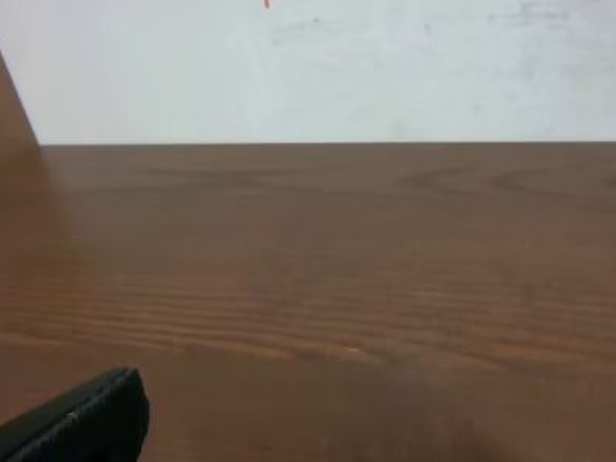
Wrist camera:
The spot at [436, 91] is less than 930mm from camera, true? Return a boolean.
true
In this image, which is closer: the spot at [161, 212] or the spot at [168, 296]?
spot at [168, 296]
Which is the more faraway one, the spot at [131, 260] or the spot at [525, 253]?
spot at [131, 260]
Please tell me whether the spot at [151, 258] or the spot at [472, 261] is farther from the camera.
spot at [151, 258]
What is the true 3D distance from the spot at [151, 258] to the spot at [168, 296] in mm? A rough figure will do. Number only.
62
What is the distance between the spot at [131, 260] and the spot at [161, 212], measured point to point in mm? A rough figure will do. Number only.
79
